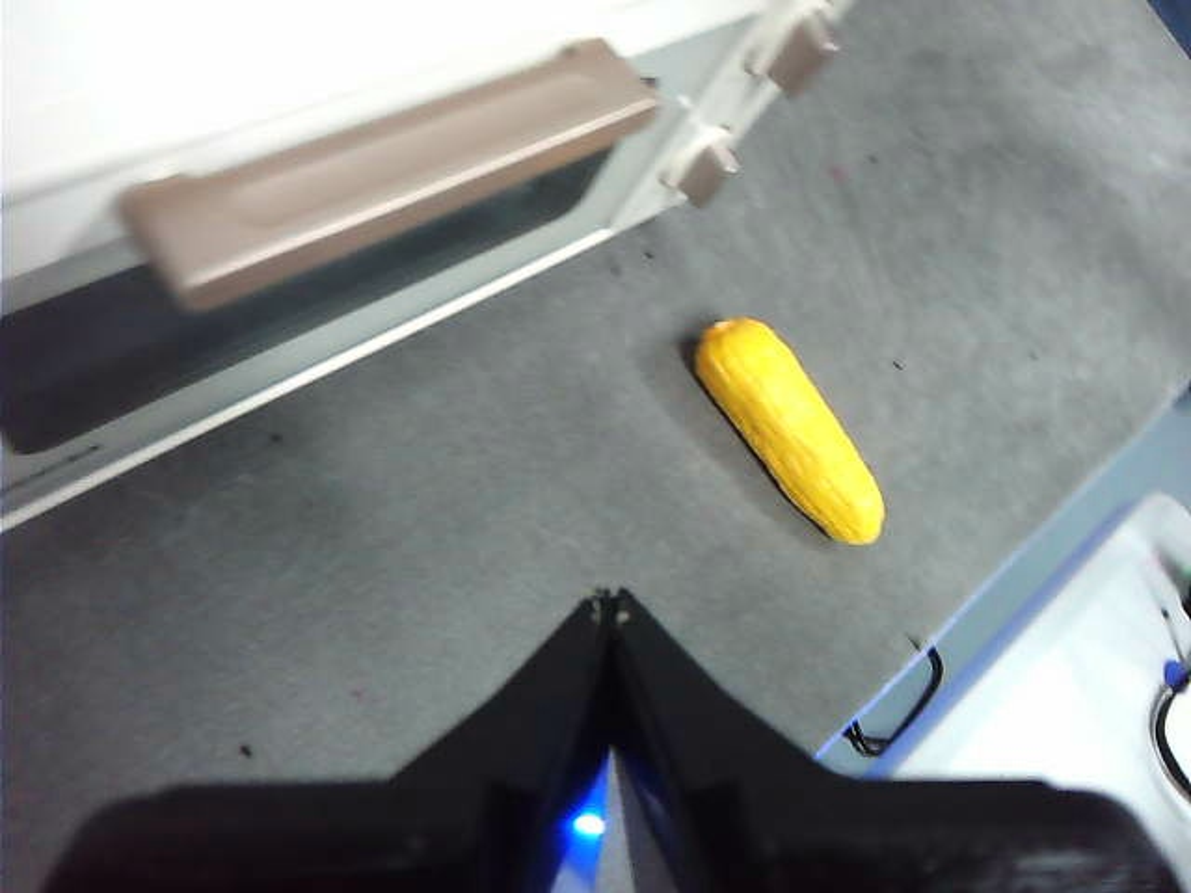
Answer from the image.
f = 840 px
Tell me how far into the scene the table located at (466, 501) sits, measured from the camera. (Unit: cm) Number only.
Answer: 37.6
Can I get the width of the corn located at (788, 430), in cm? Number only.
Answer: 4.3
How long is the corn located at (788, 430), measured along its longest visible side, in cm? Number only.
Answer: 13.7
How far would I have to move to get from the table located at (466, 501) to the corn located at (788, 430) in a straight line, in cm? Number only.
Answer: 16.0
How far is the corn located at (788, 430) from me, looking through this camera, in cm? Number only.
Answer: 41.6
